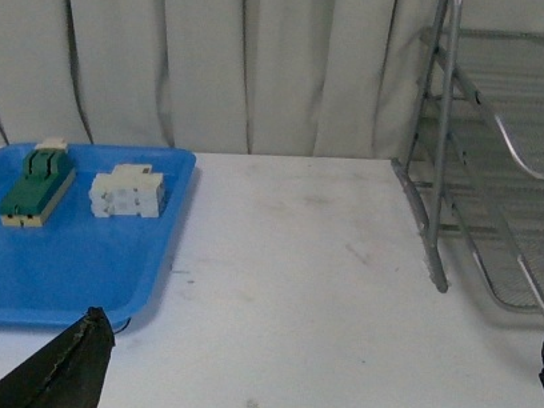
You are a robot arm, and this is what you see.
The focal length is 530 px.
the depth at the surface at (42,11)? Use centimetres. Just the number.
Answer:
64.0
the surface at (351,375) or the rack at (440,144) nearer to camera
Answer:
surface at (351,375)
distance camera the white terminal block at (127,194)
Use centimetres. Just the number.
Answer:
59.4
